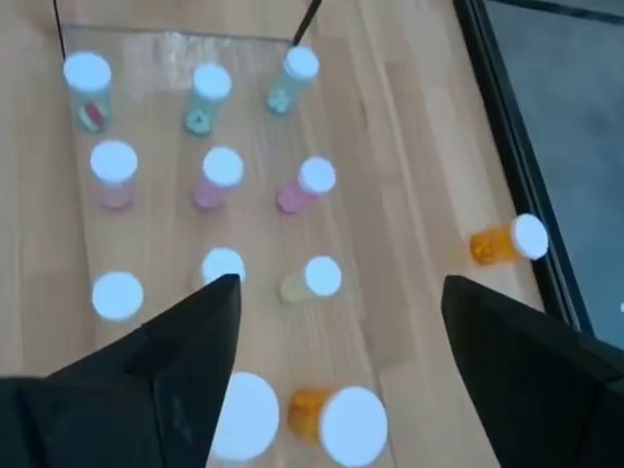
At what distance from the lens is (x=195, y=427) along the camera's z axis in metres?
0.079

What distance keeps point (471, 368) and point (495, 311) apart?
1.5cm

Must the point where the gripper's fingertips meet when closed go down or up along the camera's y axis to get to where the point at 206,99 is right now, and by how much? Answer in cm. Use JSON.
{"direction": "up", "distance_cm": 11.1}

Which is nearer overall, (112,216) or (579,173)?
(112,216)

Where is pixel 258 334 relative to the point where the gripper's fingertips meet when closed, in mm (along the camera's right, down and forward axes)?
(-48, 57, 206)

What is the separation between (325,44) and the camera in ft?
1.596

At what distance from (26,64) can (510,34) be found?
91.82 inches

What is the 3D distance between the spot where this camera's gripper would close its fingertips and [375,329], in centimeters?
31.2

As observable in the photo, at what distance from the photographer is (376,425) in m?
0.261

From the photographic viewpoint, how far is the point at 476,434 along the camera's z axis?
42.0 centimetres

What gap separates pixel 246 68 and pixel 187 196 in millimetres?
138

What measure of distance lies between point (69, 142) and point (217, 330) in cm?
32.5

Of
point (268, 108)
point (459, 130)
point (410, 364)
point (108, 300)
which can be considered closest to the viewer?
point (108, 300)

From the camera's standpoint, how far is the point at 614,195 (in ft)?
6.843

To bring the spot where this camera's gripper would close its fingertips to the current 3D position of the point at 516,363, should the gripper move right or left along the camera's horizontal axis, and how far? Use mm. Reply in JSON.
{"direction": "right", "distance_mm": 31}

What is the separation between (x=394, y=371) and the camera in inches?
15.93

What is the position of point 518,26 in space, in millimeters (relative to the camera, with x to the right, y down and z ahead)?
(1049, -1058, 2179)

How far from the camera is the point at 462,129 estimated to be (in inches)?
21.12

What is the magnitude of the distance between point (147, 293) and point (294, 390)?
129mm

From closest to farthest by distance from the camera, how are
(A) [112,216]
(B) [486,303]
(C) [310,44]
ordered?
1. (B) [486,303]
2. (A) [112,216]
3. (C) [310,44]

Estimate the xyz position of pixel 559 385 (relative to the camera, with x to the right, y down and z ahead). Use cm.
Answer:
(3.9, 2.4, 6.8)

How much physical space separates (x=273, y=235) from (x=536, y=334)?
277 mm

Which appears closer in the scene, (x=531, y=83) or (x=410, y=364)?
(x=410, y=364)

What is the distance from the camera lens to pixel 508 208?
0.531 meters

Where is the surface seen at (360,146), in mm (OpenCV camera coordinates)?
(53, -96, 465)

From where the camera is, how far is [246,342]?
311mm

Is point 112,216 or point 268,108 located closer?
point 112,216
